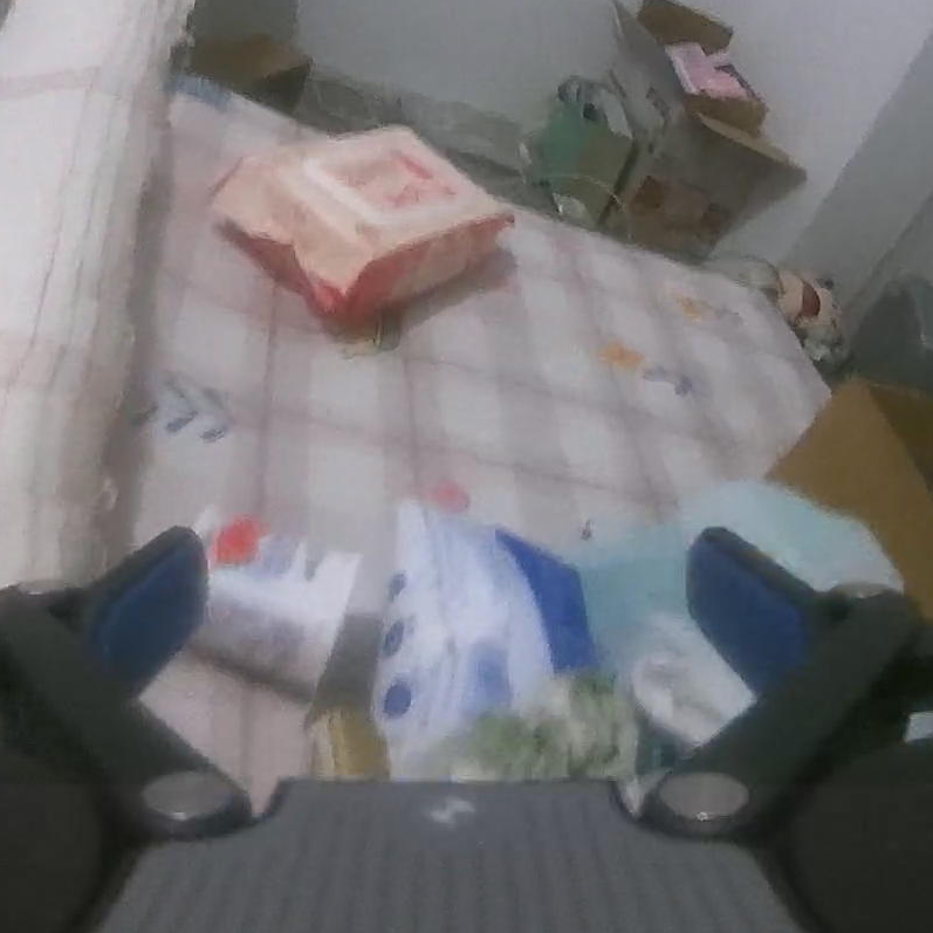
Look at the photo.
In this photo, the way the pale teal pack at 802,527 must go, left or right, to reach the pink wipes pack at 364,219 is left.
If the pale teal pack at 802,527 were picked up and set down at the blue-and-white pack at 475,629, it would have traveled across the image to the left.
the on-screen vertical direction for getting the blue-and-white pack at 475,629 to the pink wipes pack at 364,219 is up
